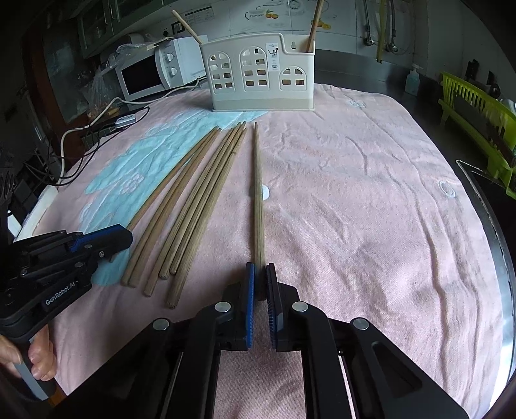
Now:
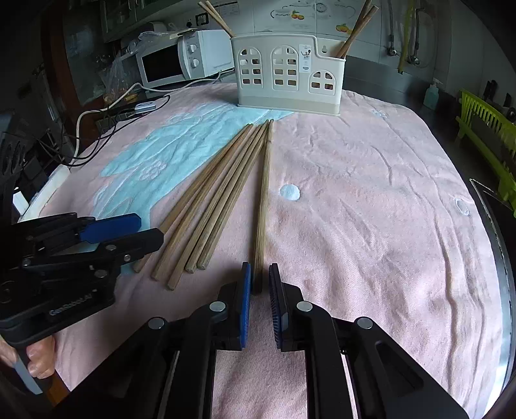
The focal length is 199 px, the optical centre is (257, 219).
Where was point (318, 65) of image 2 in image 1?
[287, 62]
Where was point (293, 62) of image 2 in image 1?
[262, 62]
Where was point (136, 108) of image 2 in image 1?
[117, 122]
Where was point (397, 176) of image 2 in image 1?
[374, 164]
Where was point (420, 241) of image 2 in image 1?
[400, 229]
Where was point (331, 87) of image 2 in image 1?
[302, 82]
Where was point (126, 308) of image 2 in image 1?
[111, 316]
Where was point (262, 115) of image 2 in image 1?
[235, 118]
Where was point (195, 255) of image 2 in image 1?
[168, 261]
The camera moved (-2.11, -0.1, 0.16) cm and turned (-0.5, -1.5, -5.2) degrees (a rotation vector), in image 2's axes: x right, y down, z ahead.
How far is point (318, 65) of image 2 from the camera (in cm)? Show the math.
Same point in image 1: (287, 62)
Lens distortion: too large to triangulate
Depth ~ 23.4 cm
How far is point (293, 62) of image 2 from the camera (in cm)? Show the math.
Same point in image 1: (262, 62)
Lens distortion: too large to triangulate
Depth ~ 24.1 cm
